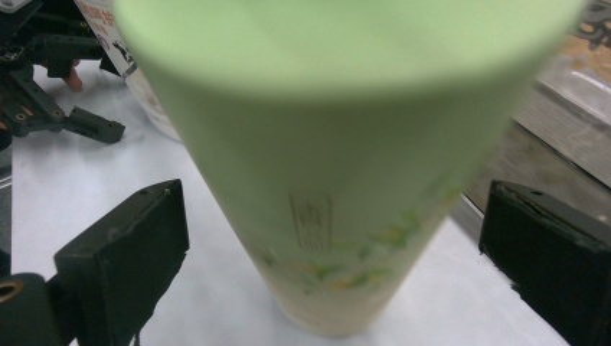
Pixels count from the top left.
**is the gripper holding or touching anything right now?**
No, the jaws are open on either side of a green cup with a gap on both sides.

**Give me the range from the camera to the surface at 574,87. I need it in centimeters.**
about 26.7 centimetres

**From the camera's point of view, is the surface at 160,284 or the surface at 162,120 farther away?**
the surface at 162,120

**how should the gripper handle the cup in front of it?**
grip the sides gently, keep it upright

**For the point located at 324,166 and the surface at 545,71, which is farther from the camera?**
the surface at 545,71

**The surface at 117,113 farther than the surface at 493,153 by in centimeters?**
about 6.1 centimetres

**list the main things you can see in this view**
green cup, another printed cup, white surface, black gripper parts

